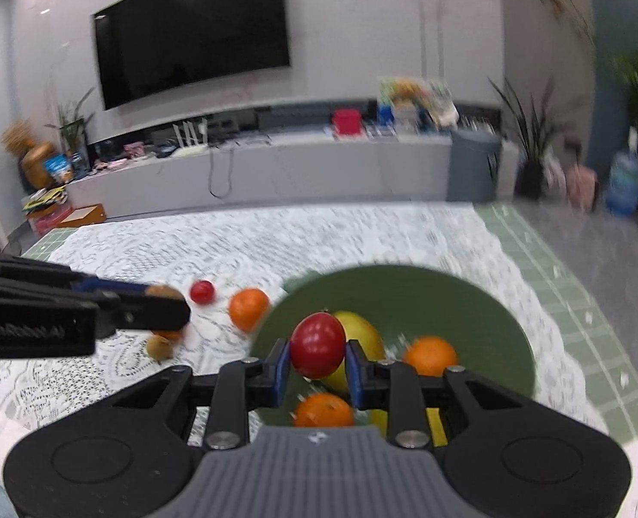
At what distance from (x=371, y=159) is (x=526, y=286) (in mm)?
1295

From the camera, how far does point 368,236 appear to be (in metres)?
0.491

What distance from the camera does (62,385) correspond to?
0.875 ft

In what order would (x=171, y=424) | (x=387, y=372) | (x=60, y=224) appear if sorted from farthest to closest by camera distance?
(x=60, y=224) → (x=387, y=372) → (x=171, y=424)

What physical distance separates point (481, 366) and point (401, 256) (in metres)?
0.226

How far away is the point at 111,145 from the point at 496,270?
2.400 metres

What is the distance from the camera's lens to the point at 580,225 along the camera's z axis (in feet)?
4.379

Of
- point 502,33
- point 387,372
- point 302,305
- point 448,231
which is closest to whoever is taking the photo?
point 387,372

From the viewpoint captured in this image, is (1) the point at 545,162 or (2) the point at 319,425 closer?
(2) the point at 319,425

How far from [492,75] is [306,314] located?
1.905m

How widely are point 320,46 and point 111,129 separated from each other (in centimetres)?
145.8

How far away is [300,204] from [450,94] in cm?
106.0

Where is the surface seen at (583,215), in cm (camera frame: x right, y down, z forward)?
(157.8, -27.7, 143.4)

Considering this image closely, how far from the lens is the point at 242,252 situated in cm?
48.1

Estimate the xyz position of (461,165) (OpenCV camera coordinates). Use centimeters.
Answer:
(65.2, -43.5, 134.0)

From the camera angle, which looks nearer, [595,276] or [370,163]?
[595,276]

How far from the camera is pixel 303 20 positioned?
1380 mm

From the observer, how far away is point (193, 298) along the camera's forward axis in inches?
14.63

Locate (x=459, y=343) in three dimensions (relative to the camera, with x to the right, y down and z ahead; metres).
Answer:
(0.125, 0.074, 0.261)

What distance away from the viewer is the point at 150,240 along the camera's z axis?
549 mm

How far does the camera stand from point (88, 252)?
53.6 cm

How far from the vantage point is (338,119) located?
1.568 m

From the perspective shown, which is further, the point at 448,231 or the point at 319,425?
the point at 448,231
